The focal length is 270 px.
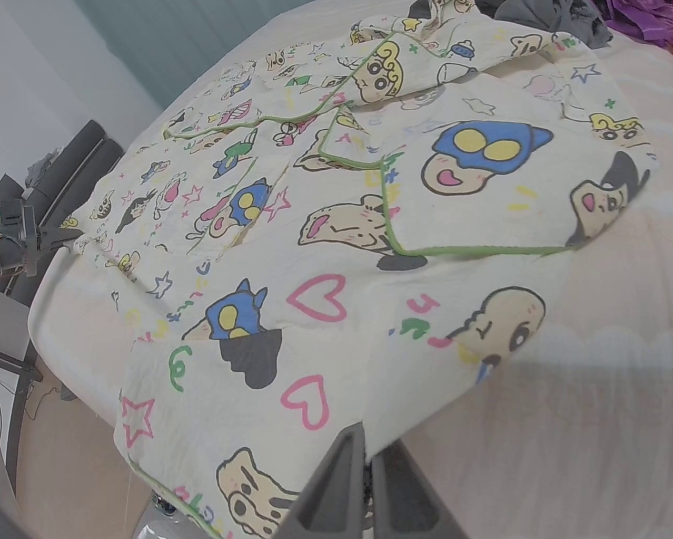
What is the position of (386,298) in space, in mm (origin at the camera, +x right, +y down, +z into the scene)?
(18, 10, 98)

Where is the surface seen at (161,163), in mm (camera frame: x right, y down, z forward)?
(-226, -137, 309)

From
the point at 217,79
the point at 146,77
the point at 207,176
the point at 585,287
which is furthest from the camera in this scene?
the point at 146,77

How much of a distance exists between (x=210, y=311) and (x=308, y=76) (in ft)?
0.96

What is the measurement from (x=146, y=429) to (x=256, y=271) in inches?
3.92

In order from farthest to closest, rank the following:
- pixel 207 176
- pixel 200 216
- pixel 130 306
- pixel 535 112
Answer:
pixel 207 176 → pixel 200 216 → pixel 130 306 → pixel 535 112

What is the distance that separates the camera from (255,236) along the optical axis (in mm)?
159

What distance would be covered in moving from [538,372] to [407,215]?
82mm

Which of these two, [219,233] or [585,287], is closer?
[585,287]

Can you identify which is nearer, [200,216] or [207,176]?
[200,216]

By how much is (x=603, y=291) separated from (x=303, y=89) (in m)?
0.29

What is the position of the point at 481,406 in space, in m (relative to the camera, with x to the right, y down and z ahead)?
(0.050, 0.047, 0.079)

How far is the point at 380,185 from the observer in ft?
0.46

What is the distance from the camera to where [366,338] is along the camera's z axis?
0.313 feet

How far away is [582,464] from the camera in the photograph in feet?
0.18

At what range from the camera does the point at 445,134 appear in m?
0.12

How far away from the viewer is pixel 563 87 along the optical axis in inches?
5.68

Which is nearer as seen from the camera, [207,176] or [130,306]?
[130,306]

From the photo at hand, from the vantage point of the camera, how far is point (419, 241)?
0.11m

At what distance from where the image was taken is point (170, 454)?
100mm

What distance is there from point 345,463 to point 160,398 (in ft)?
0.34

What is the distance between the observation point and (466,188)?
0.11m

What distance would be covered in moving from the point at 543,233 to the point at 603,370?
58 mm
